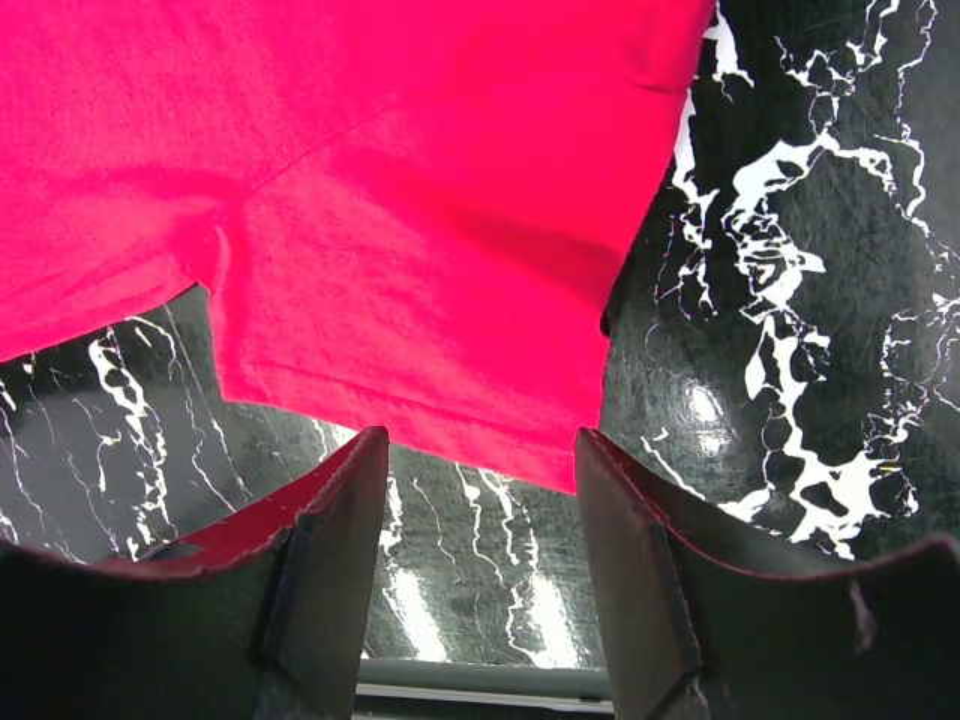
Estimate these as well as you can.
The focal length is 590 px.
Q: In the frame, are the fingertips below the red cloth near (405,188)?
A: Yes.
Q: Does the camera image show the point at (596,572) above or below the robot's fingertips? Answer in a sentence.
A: In the camera image, the point at (596,572) is below the robot's fingertips.
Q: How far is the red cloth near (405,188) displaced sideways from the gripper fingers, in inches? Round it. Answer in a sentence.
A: The side offset from the fingertips to the red cloth near (405,188) works out to 1 inch left.
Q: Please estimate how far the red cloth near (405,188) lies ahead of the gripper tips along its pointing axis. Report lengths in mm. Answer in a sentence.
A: To be level with the red cloth near (405,188), the gripper must still advance 107 millimeters.
